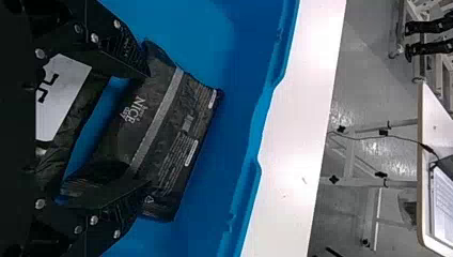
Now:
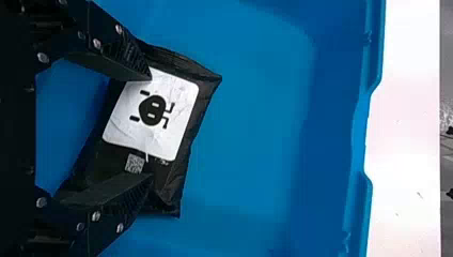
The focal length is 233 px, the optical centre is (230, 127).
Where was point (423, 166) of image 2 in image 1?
[310, 156]
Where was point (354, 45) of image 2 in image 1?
[267, 39]
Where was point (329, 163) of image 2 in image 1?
[229, 149]
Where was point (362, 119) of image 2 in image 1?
[262, 112]
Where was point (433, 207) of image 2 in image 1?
[311, 190]
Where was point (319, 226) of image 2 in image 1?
[211, 209]
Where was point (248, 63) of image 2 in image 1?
[162, 36]
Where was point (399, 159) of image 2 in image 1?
[293, 149]
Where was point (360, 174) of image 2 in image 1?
[253, 161]
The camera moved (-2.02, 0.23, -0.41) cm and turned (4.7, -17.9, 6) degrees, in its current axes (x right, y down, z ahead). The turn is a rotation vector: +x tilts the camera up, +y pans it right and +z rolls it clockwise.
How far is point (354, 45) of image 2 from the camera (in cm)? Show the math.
In image 1: (267, 39)
Lens distortion: small
Corrected for the turn = (267, 39) rotated by (-4.7, 17.9, -6) degrees = (336, 45)
Shift in x = 336 - 354 = -18 px
Pixels from centre = 336 - 230 = 106 px
Depth = (focal length × move right - pixels from centre × move ahead) / shift = (233 × (-2.02) - 106 × (-0.41)) / (-18) = (-470.66 - (-43.46)) / (-18) = -427.2 / (-18) = 23.7 cm
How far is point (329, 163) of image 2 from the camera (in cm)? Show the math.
In image 1: (229, 149)
Lens distortion: small
Corrected for the turn = (229, 149) rotated by (-4.7, 17.9, -6) degrees = (308, 166)
Shift in x = 308 - 329 = -21 px
Pixels from centre = 308 - 230 = 78 px
Depth = (focal length × move right - pixels from centre × move ahead) / shift = (233 × (-2.02) - 78 × (-0.41)) / (-21) = (-470.66 - (-31.98)) / (-21) = -438.68 / (-21) = 20.9 cm
